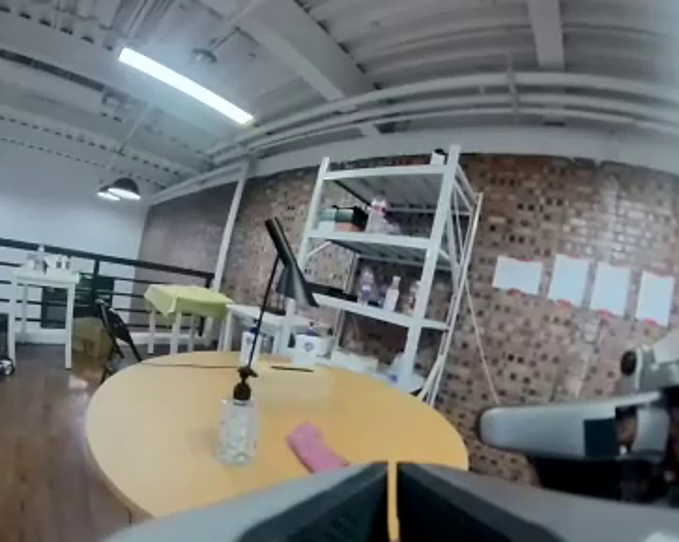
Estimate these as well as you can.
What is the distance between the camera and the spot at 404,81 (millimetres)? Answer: 2012
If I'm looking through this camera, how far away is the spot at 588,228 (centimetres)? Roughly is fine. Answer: 127
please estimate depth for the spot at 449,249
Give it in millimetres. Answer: 1478
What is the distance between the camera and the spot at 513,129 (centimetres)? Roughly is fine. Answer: 169
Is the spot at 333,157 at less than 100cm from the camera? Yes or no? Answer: No.
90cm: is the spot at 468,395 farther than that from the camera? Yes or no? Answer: Yes.
